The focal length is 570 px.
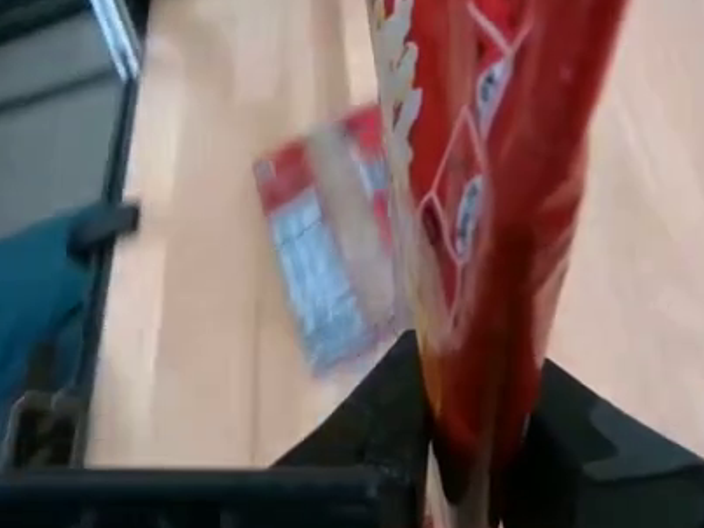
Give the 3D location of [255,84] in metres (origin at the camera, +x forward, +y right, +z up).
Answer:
(0.438, -0.073, 0.137)

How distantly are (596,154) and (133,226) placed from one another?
310 millimetres

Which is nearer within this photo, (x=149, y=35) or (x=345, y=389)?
(x=345, y=389)

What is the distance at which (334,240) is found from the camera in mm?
336

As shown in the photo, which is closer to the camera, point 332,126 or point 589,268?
point 589,268

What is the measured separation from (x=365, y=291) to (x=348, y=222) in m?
0.048

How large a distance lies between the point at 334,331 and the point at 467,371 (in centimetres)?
24.7

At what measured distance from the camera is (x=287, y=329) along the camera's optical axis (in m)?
0.333

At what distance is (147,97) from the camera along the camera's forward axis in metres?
0.478

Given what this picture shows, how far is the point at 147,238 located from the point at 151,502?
393 millimetres

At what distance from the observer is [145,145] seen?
1.476 feet

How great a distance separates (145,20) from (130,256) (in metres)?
0.254

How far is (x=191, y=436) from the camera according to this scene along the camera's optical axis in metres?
0.326

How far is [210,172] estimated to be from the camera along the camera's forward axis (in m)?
0.412

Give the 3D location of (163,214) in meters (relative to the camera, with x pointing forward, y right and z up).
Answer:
(0.411, -0.133, 0.035)

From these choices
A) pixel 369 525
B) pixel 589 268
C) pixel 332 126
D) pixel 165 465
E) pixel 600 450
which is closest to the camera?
pixel 369 525

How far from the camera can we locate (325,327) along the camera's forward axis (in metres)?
0.317

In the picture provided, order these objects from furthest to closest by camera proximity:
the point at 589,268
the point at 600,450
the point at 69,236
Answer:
the point at 69,236 → the point at 589,268 → the point at 600,450

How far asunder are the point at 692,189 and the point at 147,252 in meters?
0.340

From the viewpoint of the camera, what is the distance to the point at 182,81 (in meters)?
0.471

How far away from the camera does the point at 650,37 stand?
33.3cm

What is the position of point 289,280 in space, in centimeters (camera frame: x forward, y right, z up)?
(33.9, -3.7, -1.0)

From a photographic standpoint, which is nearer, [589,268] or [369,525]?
[369,525]
